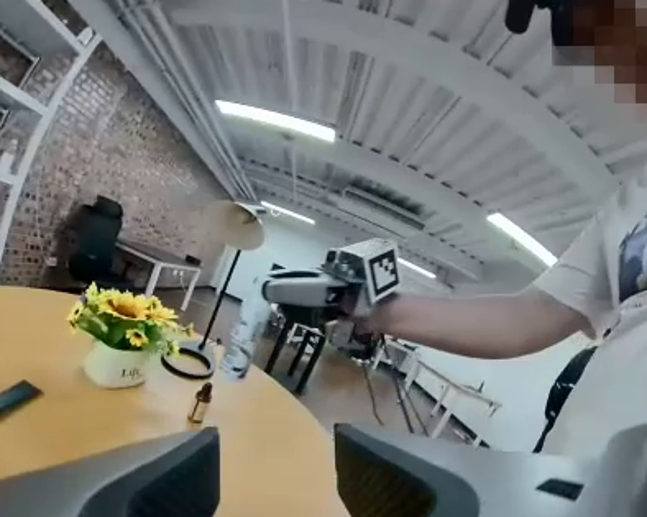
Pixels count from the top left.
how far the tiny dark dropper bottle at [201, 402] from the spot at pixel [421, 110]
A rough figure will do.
About 2.8 m.

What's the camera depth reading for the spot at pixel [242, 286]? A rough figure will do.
Depth: 5.1 m.

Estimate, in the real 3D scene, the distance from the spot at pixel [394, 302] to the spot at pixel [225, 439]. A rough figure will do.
About 0.4 m.

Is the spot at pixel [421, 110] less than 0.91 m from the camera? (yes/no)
no

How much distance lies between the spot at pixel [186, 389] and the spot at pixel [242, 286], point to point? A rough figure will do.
Looks like 4.9 m.

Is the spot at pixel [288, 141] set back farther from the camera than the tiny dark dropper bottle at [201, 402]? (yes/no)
yes

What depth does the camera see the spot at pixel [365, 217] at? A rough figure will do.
It's 4.3 m away.

